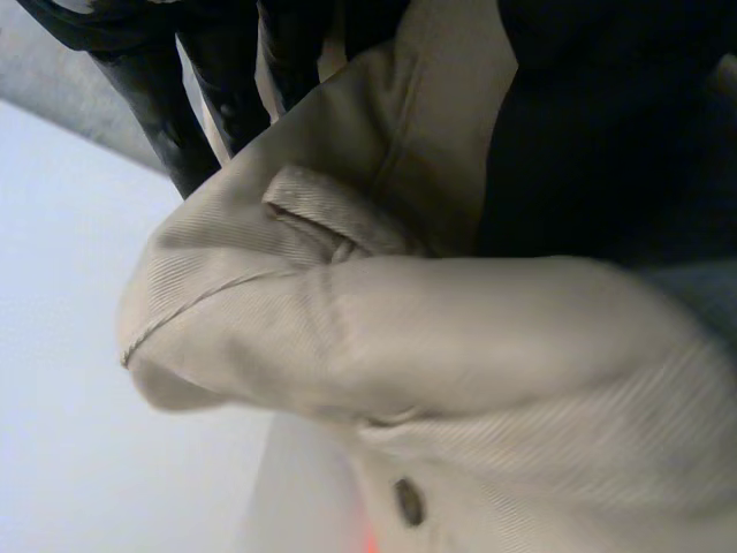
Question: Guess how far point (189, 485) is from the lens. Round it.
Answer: About 0.50 m.

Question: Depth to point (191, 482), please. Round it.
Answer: It's roughly 0.50 m from the lens.

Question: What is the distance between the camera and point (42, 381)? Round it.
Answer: 0.47 m or so.

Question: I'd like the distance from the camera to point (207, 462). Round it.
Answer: About 0.50 m from the camera.

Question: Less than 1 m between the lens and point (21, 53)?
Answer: Yes.

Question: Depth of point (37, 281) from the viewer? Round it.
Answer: Point (37, 281) sits about 0.48 m away.

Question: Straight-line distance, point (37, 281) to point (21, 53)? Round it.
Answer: Straight line: 0.25 m.

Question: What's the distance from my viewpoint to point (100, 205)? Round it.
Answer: Depth: 0.50 m.

